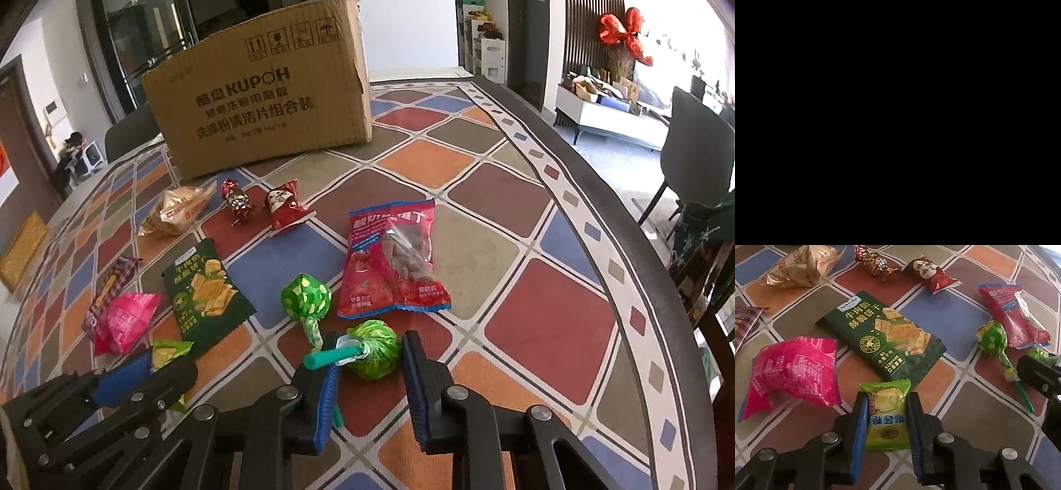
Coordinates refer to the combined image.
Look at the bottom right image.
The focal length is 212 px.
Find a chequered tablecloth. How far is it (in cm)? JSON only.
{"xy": [958, 324], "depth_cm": 17.1}
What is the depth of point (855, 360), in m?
0.147
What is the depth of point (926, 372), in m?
0.141
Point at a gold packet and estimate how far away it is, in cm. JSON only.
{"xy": [804, 265], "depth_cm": 16.8}
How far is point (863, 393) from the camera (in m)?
0.116
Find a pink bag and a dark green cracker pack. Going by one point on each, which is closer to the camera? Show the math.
Pink bag: pixel (793, 372), depth: about 10.4 cm
Dark green cracker pack: pixel (886, 337), depth: about 14.6 cm
Compare the depths: 10.4 < 14.6
Closer: pink bag
